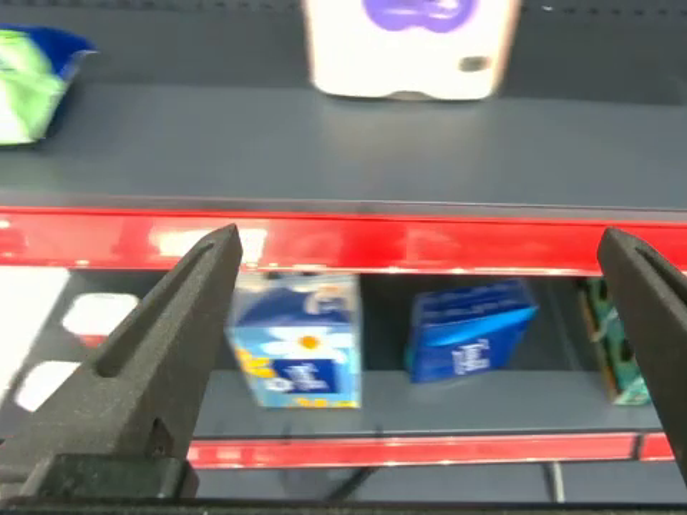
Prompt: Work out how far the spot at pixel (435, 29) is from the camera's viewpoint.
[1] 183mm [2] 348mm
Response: [2]

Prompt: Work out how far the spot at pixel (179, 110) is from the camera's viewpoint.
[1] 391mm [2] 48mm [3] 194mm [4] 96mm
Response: [1]

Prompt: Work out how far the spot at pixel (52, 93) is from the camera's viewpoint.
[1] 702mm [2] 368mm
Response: [2]

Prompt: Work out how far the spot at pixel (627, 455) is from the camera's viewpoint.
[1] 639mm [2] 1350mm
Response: [1]

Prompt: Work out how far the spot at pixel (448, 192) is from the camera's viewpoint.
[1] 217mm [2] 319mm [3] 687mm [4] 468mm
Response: [2]

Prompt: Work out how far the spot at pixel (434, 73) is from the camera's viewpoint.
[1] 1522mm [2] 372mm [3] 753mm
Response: [2]

